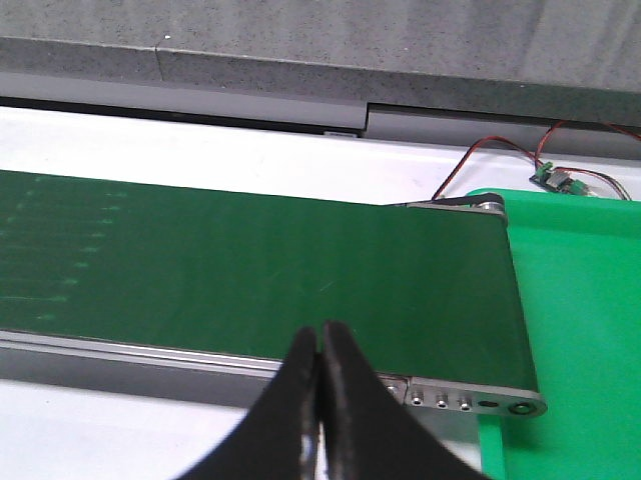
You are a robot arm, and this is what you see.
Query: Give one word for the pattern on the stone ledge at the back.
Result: Speckled
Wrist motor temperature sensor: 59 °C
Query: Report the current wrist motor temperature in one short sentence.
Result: The wrist motor temperature is 59 °C.
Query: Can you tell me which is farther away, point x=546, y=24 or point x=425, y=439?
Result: point x=546, y=24
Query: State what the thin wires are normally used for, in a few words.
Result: Carrying electricity
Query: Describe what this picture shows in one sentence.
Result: A flat dark green panel with a metallic edge lies on a white surface beside a bright green area, with thin red and black wires behind it and a grey stone ledge at the back.
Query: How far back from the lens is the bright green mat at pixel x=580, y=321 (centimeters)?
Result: 40.8
